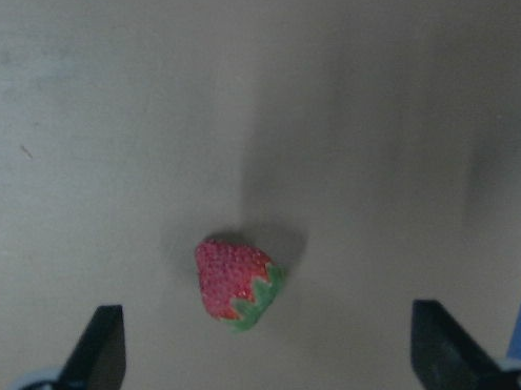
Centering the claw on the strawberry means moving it 0.7 cm to the left and 0.4 cm up.
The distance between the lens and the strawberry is 17.9 cm.
